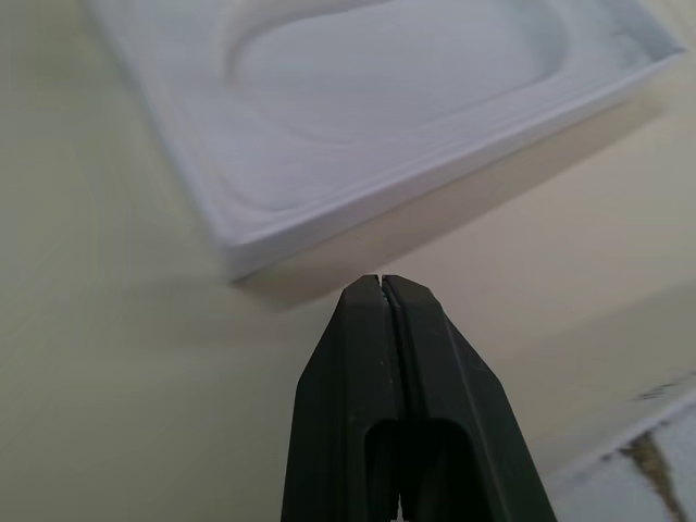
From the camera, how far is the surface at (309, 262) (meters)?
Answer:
Approx. 0.100 meters
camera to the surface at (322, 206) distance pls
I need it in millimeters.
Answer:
Approx. 100 millimeters
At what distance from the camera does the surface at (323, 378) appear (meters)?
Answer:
Approx. 0.065 meters
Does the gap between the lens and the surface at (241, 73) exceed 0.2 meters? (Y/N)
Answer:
N
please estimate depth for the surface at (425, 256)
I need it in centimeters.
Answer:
Approx. 11.8 centimeters
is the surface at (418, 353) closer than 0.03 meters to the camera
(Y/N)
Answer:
N
